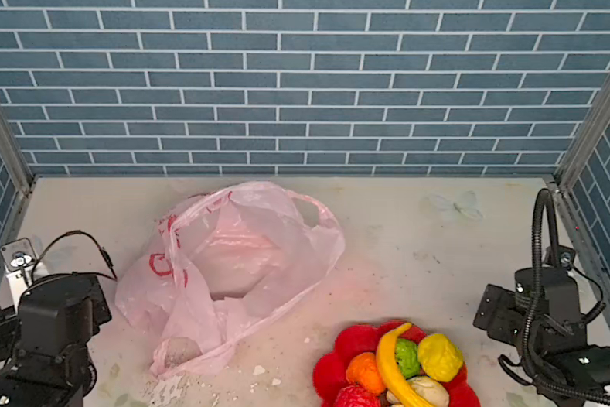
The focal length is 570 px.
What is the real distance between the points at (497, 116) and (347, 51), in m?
0.352
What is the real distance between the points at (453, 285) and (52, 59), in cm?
85.2
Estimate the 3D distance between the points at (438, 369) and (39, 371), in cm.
58.2
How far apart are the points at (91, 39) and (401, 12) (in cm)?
54.5
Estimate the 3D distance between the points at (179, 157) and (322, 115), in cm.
32.2
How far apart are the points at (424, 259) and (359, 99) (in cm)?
33.7
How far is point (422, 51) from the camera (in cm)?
103.7
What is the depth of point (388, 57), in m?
1.041
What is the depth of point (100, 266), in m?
1.087
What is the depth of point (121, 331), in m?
0.993
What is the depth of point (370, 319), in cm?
101.3
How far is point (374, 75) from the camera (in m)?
1.075
